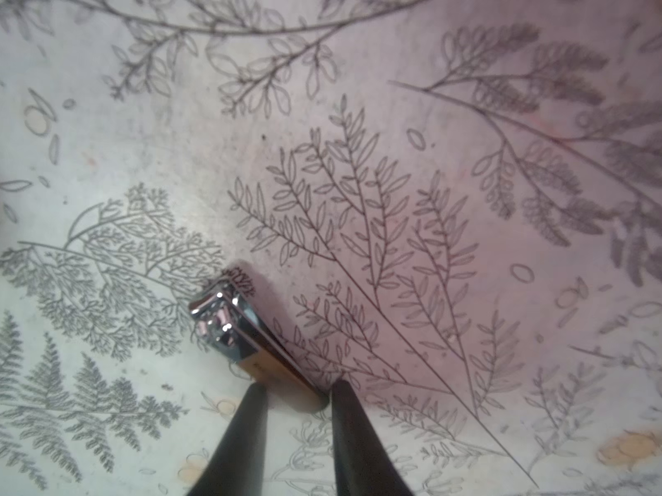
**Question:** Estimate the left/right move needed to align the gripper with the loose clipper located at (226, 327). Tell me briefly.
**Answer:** 0.022 m to the left.

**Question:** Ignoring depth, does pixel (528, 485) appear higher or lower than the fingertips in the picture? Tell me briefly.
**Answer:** Pixel (528, 485) is lower in the picture.

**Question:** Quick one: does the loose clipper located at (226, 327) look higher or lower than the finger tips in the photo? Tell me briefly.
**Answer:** In the photo, the loose clipper located at (226, 327) appears higher than the finger tips.

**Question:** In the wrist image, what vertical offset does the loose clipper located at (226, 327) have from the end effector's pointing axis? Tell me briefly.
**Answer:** Target offset 0.030 m up.

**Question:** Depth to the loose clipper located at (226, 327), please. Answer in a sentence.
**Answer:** I'd estimate 0.082 m.

